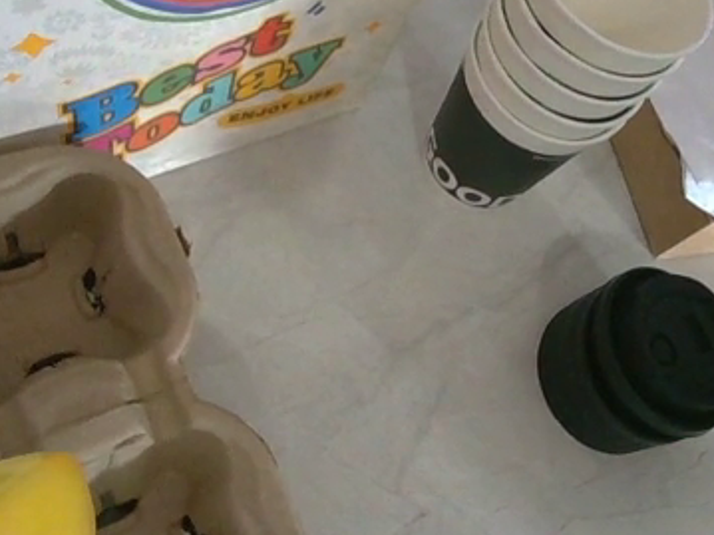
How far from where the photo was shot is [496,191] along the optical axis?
42.1cm

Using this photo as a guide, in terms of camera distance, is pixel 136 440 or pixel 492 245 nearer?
pixel 136 440

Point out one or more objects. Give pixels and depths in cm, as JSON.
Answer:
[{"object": "carrier", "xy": [8, 297], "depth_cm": 33.8}]

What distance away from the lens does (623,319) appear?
0.377 metres

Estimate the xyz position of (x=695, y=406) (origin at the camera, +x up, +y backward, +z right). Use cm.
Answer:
(-6.8, -36.8, 16.4)

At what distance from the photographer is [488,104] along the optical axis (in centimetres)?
35.9

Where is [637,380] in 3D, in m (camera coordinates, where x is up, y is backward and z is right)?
(-0.055, -0.369, 0.135)

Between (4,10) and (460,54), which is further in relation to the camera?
(460,54)

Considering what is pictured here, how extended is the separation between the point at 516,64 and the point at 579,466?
0.221 meters

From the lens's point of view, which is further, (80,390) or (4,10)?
(80,390)

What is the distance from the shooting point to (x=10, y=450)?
11.20 inches

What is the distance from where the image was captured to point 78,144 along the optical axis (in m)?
0.346

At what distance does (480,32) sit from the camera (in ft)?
1.156

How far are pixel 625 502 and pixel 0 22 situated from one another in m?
0.367

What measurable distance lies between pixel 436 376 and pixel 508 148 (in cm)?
12.7

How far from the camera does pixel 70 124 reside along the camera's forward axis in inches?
13.06

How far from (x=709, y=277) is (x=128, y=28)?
383 mm

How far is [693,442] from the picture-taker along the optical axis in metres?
0.442
